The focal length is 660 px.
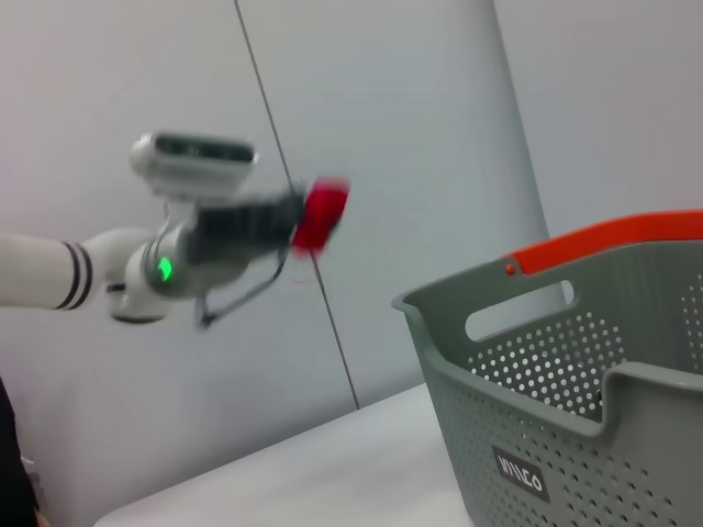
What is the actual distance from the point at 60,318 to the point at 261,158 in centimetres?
30.9

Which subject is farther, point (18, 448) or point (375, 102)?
point (375, 102)

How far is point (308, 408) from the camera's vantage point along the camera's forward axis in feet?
2.97

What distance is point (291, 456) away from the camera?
0.81 meters

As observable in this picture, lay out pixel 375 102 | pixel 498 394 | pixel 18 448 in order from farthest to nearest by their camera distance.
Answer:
pixel 375 102 → pixel 18 448 → pixel 498 394

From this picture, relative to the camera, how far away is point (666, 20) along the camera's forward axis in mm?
667

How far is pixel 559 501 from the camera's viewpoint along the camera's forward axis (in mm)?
367

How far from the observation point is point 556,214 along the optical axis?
3.042 ft

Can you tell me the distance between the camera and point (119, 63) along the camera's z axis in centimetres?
78.4

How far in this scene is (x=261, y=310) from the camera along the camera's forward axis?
0.87 m

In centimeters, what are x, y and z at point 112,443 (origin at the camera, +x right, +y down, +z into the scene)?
(-30.0, 21.5, 81.9)

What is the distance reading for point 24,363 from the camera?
2.567ft

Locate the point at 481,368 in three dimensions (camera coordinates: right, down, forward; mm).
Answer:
(109, 90, 591)

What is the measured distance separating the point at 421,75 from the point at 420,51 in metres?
0.03

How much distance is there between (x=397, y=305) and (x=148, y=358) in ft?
1.42

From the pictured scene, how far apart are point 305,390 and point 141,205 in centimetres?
32.2

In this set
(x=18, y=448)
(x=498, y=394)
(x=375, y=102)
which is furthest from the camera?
(x=375, y=102)

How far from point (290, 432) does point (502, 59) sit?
593 mm

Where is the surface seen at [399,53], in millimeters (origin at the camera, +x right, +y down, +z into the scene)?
(55, -286, 892)

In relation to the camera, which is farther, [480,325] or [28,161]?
[480,325]

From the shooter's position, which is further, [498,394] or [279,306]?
[279,306]

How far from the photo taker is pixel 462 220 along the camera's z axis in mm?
953

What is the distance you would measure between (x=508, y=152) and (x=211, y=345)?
0.49 m
